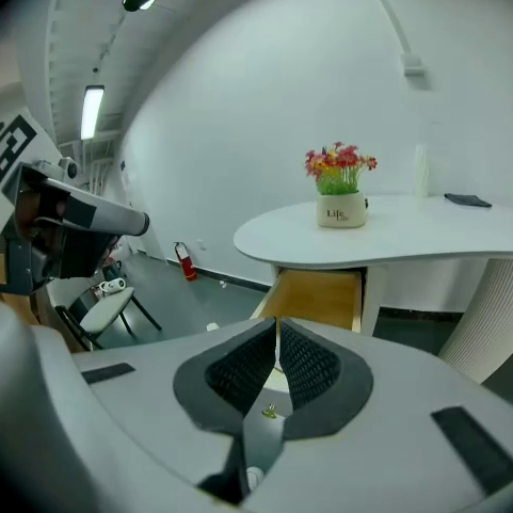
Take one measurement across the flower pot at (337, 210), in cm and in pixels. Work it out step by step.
True size ≈ 11.7 cm
Edge pixels: (317, 210), (366, 210)
Size in the image = 366 - 317 = 49 px
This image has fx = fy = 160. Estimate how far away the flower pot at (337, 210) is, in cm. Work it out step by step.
Depth = focal length · true size / size in the image = 160 · 11.7 / 49 = 38.2 cm
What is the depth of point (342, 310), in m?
0.41
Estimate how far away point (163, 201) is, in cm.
163.2
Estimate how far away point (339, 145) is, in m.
0.31
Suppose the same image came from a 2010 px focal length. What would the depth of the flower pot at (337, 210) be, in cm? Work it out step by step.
Depth = focal length · true size / size in the image = 2010 · 11.7 / 49 = 479.9 cm
